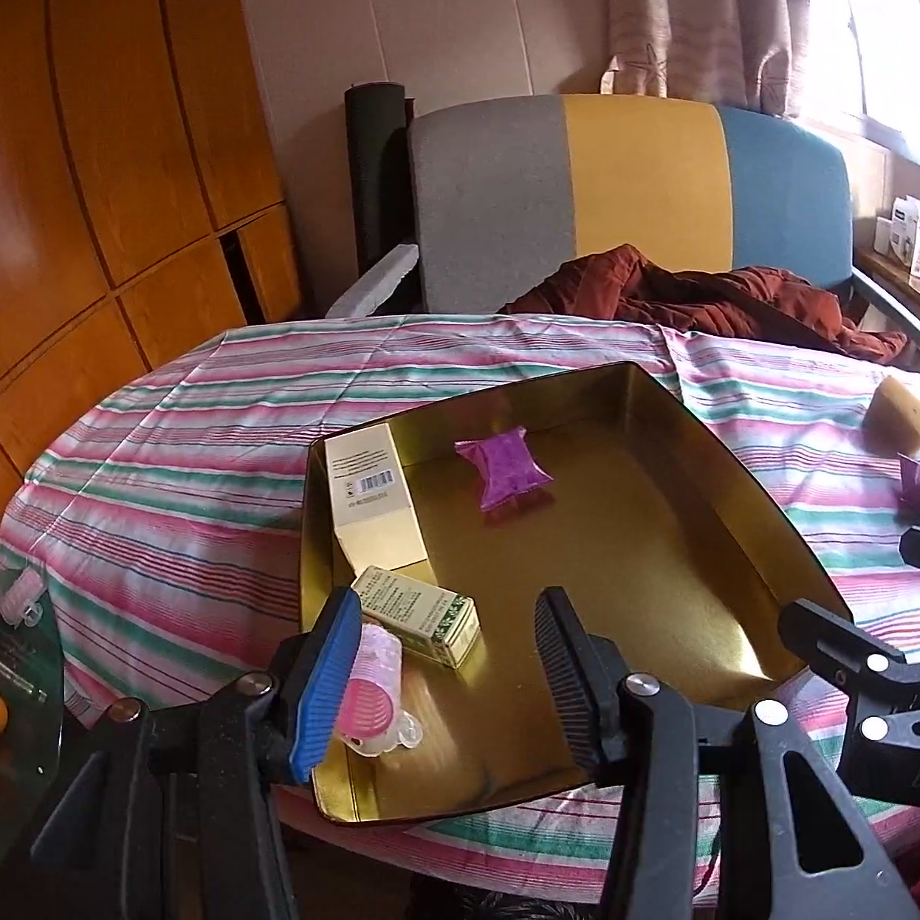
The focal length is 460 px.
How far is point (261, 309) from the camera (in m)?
1.144
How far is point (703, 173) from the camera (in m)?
0.725
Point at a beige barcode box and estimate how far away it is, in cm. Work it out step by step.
Position in the image: (376, 528)
Opposite edges: (332, 511), (408, 489)
Size in the image = sqrt((408 - 332)**2 + (511 - 489)**2) = 79 px
Physical size ~ 4.9 cm
Distance = focal length * physical size / size in the image = 460 * 4.9 / 79 = 28.5 cm
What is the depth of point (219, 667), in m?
0.258
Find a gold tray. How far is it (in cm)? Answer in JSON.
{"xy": [676, 558], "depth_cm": 26.8}
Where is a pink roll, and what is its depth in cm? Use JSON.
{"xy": [368, 711], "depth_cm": 17.1}
